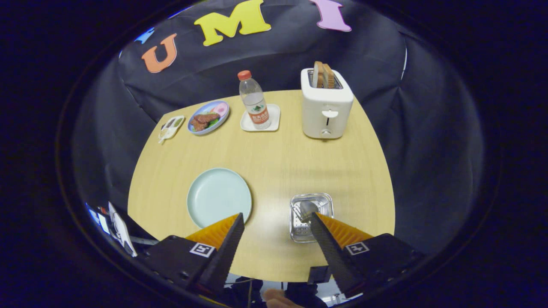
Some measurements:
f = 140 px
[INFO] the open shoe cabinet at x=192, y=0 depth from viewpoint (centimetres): Open shoe cabinet not found.
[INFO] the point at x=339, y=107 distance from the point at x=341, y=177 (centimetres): 20
